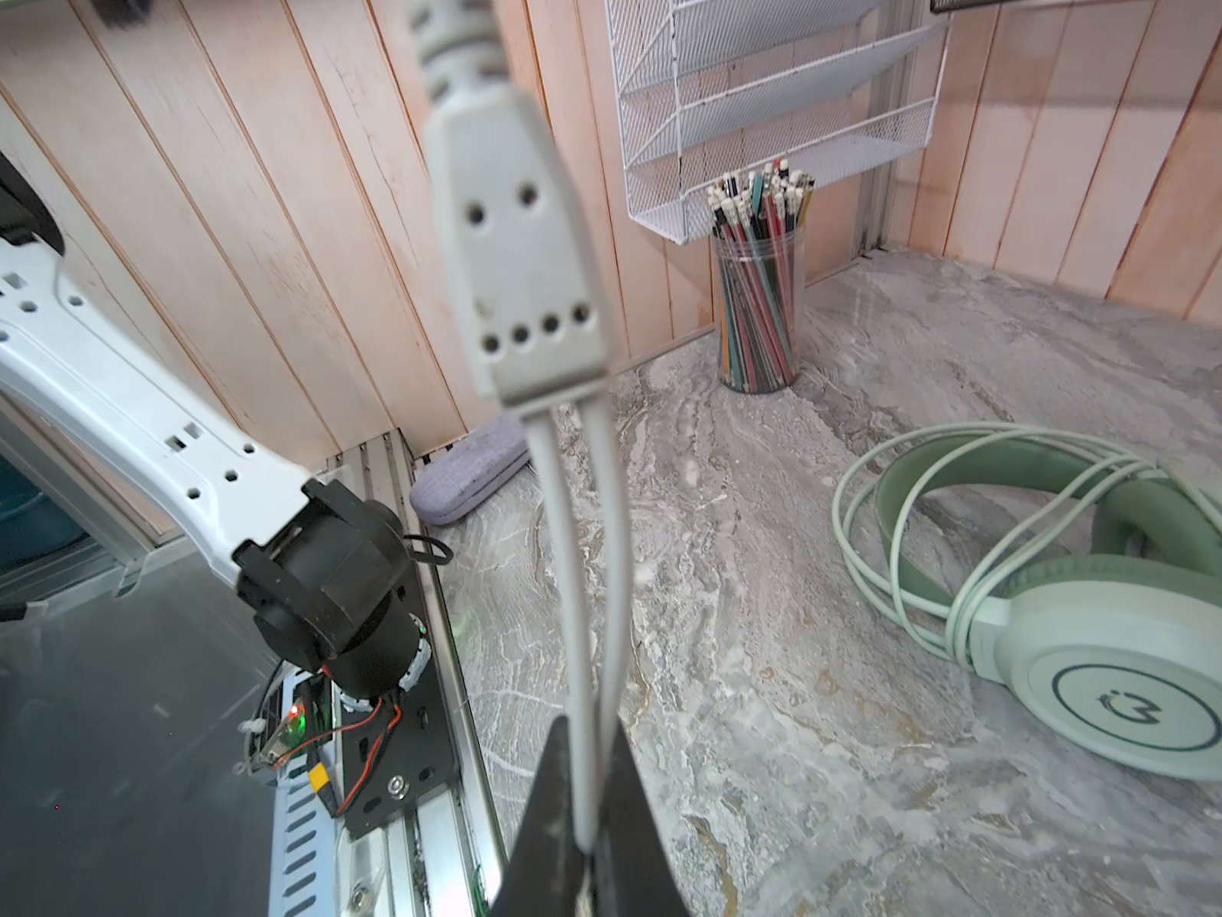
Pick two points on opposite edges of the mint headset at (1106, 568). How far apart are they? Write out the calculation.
Actual span ≈ 14.9 cm
Opposite edges: (1057, 731), (1140, 458)
Apparent span = √((1140 - 1057)² + (731 - 458)²) = 285 px
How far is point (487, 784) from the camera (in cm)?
31.5
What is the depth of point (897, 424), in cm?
45.9
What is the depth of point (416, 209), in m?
0.541
